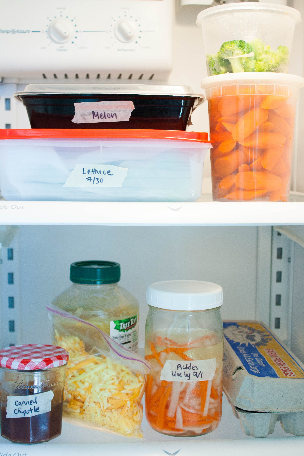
Tip to tip, the ziploc bag at <99, 377> measures about 7.4 in.
Measured from the camera, the white jar lid at <185, 295> is 27.7 in away.
The true length of the white jar lid at <185, 295>, not its pixel size, is 3.6 in.
Judging from the image, the plastic storage container at <110, 107> is about 8.8 in long.
The true length of the green bottle cap at <95, 272>, not its pixel size, is 2.6 in.
The Euclidean distance from the white jar lid at <185, 295> to the ziploc bag at <99, 377> measures 5.7 in.
